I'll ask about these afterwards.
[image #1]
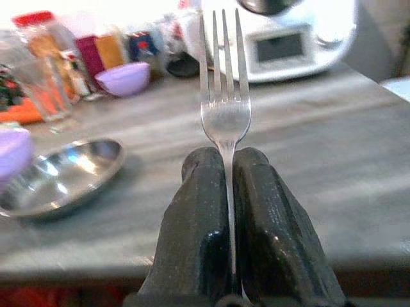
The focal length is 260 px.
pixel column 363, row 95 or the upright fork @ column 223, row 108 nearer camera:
the upright fork @ column 223, row 108
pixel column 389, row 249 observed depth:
17.5 centimetres
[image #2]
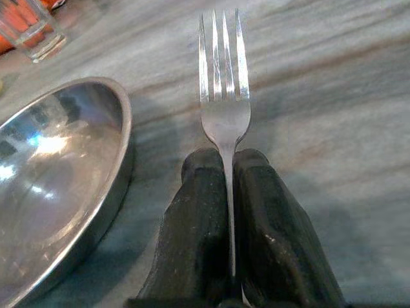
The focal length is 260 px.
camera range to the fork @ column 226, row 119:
12.1 centimetres
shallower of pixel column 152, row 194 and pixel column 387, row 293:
pixel column 387, row 293
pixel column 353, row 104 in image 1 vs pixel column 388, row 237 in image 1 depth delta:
18.6 centimetres
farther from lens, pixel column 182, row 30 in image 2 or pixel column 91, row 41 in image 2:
pixel column 91, row 41 in image 2
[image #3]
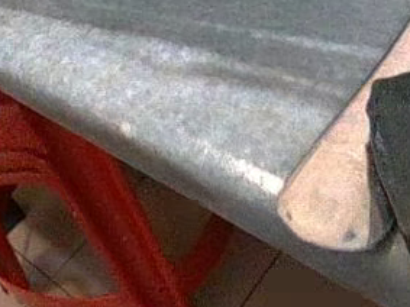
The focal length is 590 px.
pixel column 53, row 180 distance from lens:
58.9 centimetres
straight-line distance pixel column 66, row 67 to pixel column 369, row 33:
7.3 centimetres
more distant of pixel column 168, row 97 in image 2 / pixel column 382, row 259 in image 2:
pixel column 168, row 97 in image 2
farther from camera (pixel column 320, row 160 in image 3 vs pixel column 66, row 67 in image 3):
pixel column 66, row 67 in image 3
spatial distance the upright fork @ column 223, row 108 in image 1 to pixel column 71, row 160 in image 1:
31.8 centimetres
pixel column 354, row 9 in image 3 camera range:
13.4 centimetres
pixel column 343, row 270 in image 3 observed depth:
10.6 centimetres
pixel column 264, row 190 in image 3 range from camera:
10.7 centimetres
